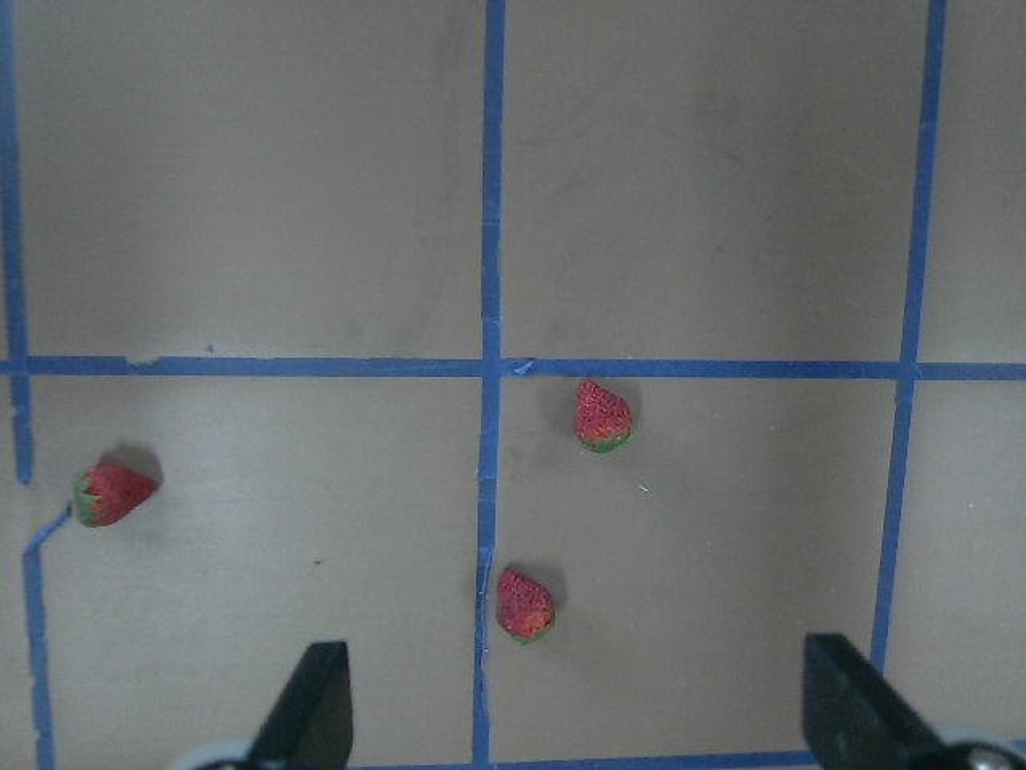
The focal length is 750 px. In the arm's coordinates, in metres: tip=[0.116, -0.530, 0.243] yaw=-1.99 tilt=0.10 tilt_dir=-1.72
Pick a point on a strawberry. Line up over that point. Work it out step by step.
Strawberry: at (108, 490)
Going straight down, the gripper lands at: (500, 457)
Offset right in the picture ≈ -0.197 m
Offset up in the picture ≈ -0.005 m
Picture right, in the arm's axes = (cos(yaw), sin(yaw)) = (cos(-1.99), sin(-1.99)) = (-0.407, -0.913)
Picture up, in the arm's axes = (-sin(yaw), cos(yaw)) = (0.913, -0.407)
Move = offset right × picture right + offset up × picture up = -0.197 × (-0.407, -0.913) + (-0.005) × (0.913, -0.407) = (0.076, 0.182) m
New position = tip + move = (0.116, -0.530) + (0.076, 0.182) = (0.192, -0.348) m
Distance to move = √(0.076² + 0.182²) = 0.197 m
Lined up already (within 0.02 m)? 0.197 ≥ 0.02, so no
